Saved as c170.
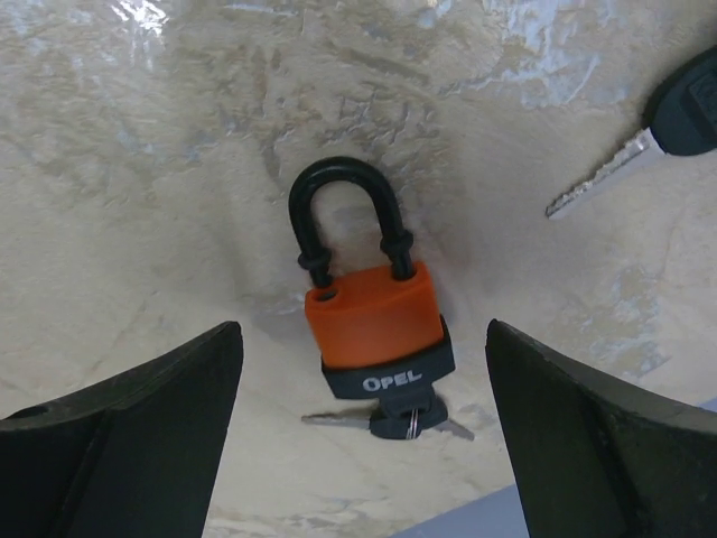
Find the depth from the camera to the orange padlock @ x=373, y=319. Roughly 140 mm from the viewpoint.
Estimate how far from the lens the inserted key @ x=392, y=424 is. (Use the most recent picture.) 189 mm.
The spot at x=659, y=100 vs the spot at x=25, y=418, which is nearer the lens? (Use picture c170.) Closer: the spot at x=25, y=418
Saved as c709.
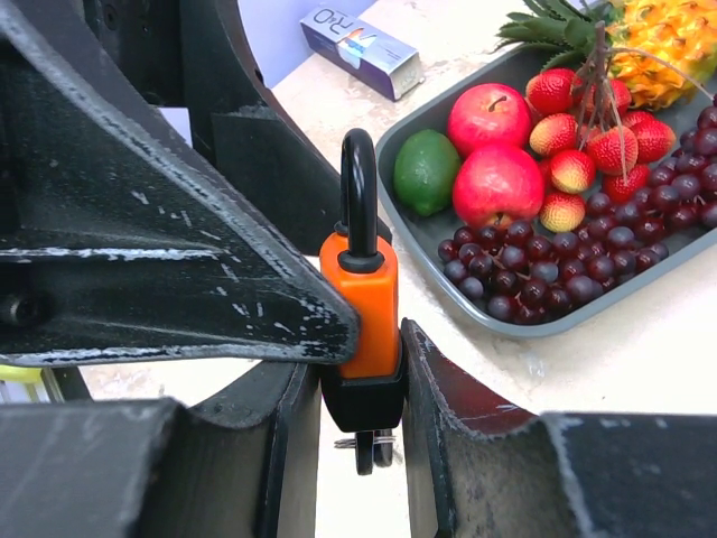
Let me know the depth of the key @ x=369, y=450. Roughly 132 mm.
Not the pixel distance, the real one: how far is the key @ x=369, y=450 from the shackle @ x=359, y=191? Roughly 80 mm in a straight line.
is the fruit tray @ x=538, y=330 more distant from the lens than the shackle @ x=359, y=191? Yes.
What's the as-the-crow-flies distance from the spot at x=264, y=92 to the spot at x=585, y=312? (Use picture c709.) approx 263 mm
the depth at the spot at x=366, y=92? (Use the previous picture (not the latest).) About 115 mm.
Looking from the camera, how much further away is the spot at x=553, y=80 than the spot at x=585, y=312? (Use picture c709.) It's 56 mm deeper.
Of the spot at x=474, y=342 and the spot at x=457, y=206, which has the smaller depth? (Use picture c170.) That's the spot at x=457, y=206.
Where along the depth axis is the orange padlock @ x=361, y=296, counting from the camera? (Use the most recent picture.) Estimated at 100 mm.
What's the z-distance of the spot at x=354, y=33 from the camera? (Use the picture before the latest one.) About 106 mm.
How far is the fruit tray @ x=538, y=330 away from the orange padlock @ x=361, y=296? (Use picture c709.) They're about 251 mm apart.
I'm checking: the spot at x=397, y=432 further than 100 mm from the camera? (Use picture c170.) Yes.
